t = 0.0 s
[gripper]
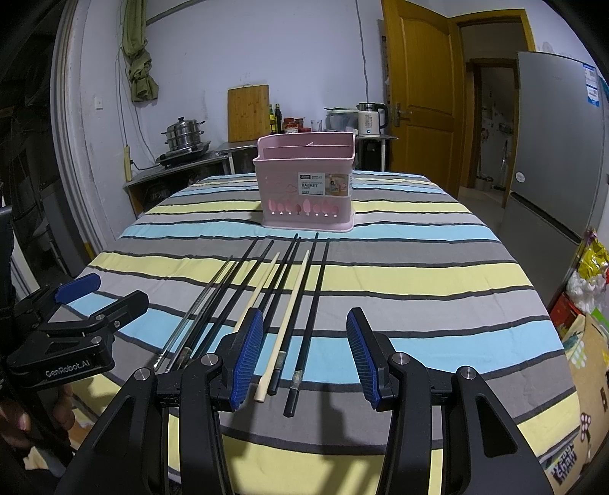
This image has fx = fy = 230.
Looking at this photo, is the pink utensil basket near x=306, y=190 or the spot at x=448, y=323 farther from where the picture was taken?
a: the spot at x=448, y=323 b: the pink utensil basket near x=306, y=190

b: the pink utensil basket near x=306, y=190

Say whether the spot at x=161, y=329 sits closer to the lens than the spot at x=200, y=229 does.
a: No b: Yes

b: Yes

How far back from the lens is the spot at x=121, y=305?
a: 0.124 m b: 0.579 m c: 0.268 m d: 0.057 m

a: 0.124 m

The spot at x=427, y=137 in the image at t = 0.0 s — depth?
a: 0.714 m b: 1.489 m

b: 1.489 m

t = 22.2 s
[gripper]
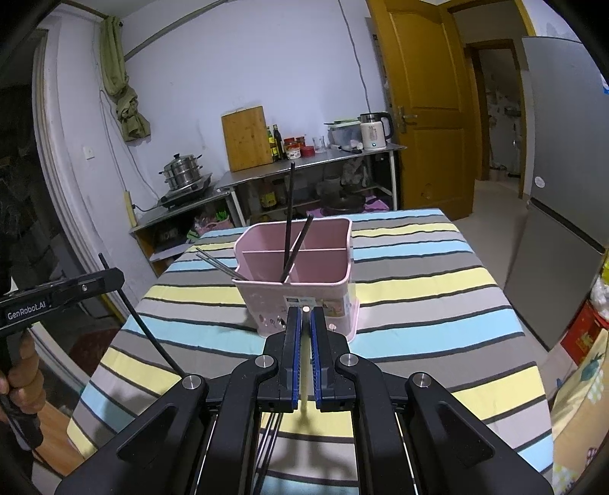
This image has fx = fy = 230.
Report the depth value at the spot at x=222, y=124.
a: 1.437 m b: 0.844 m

a: 1.437 m

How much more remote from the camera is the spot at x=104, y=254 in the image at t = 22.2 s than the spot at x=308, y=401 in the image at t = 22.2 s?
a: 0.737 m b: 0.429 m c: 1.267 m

a: 0.737 m

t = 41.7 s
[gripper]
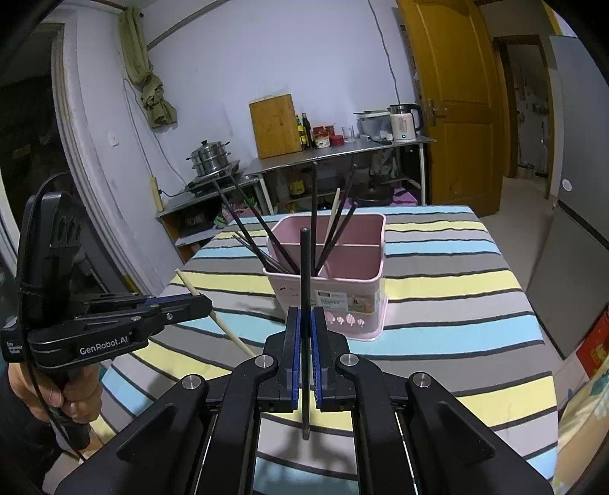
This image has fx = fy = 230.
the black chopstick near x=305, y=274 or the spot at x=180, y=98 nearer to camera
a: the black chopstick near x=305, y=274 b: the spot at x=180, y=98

a: the black chopstick near x=305, y=274

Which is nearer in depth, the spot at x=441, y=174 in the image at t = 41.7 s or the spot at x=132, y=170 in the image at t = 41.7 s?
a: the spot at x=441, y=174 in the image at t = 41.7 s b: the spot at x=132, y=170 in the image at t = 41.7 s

b: the spot at x=132, y=170 in the image at t = 41.7 s

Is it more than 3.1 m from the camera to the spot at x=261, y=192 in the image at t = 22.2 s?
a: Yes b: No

b: No

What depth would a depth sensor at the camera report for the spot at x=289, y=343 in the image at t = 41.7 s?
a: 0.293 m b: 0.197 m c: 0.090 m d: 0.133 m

c: 0.090 m

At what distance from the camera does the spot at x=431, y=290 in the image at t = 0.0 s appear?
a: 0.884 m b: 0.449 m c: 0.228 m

c: 0.228 m

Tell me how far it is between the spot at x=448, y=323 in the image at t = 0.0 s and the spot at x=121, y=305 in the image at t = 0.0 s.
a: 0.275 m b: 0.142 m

a: 0.275 m

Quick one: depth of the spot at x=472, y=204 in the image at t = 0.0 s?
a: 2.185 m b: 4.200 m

a: 2.185 m

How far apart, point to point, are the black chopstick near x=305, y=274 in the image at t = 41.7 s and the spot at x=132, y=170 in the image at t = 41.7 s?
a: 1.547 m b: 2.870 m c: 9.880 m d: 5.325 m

a: 1.547 m

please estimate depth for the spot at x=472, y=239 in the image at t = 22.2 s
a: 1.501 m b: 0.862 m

a: 1.501 m

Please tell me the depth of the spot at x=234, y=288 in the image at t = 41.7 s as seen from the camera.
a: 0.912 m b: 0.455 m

b: 0.455 m

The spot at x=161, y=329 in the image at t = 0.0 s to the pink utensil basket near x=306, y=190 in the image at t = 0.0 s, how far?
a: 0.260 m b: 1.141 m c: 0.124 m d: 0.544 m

a: 0.260 m

